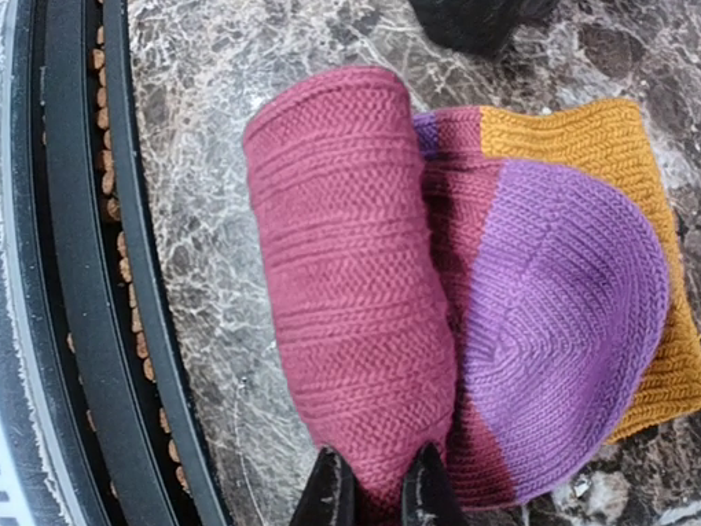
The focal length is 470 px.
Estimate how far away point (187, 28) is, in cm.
11.6
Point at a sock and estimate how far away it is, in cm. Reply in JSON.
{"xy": [333, 154], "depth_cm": 6.9}
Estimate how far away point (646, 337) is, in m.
0.076
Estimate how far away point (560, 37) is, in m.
0.097
